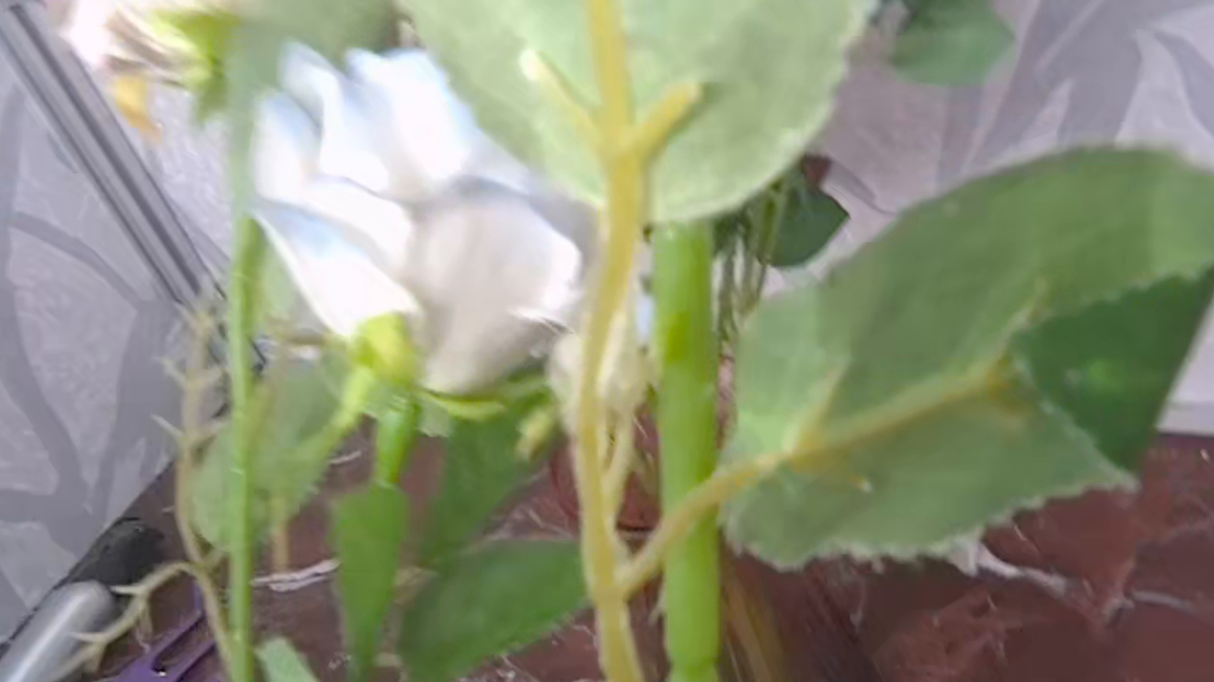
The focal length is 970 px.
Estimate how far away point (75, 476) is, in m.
0.83
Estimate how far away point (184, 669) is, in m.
0.64
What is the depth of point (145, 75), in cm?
21.3
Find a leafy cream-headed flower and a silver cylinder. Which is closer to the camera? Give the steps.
Leafy cream-headed flower: at (412, 224), depth: about 16.8 cm
Silver cylinder: at (37, 672), depth: about 63.0 cm
Compare the depths: 16.8 < 63.0
Closer: leafy cream-headed flower
